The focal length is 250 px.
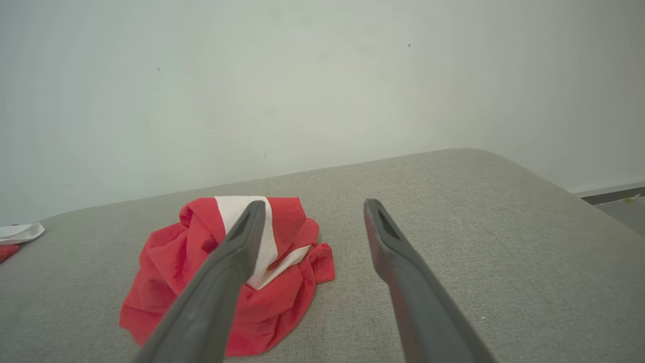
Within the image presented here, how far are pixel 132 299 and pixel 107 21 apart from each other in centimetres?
66.4

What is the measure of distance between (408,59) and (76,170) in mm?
950

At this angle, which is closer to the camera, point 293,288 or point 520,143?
point 293,288

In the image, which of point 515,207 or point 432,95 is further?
point 432,95

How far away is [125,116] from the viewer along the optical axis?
2.016 feet

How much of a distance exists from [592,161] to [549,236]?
0.73m

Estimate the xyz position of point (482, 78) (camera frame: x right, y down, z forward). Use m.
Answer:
(0.392, -0.302, 0.596)

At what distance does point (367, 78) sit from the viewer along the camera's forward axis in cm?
59.2

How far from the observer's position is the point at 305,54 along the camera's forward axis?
1.854ft

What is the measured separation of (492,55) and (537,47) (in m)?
0.11

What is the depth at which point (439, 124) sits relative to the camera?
0.65 m

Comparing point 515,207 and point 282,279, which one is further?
point 515,207

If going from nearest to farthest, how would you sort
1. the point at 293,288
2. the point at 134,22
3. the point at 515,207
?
the point at 293,288, the point at 515,207, the point at 134,22

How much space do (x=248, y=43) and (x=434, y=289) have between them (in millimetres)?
650

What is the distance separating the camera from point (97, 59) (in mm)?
553

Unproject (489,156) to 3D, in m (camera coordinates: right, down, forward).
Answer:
(0.329, -0.088, 0.485)

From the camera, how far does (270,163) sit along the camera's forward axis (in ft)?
2.25

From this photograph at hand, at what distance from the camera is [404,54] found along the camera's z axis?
0.57 m

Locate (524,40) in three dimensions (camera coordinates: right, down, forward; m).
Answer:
(0.474, -0.379, 0.556)

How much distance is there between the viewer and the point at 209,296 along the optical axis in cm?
6.6

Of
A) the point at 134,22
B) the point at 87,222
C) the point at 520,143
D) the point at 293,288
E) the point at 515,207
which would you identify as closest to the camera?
the point at 293,288

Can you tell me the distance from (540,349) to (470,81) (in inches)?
24.33

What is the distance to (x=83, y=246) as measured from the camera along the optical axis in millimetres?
369
